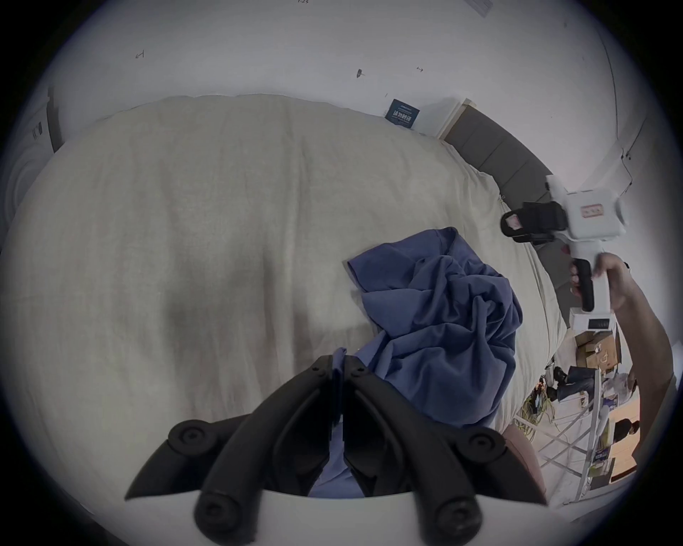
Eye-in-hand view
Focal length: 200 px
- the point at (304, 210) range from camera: 25.8 centimeters
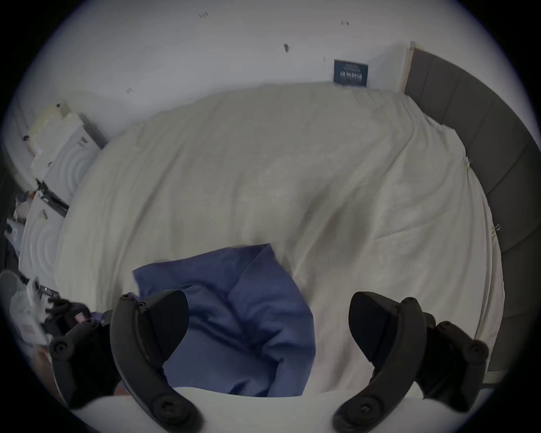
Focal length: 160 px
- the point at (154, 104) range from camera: 65.7 centimeters
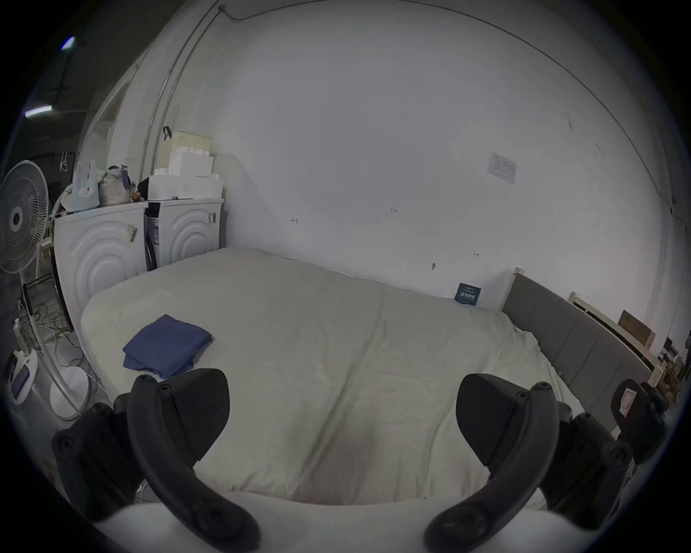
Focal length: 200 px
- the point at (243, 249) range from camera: 129.4 centimeters
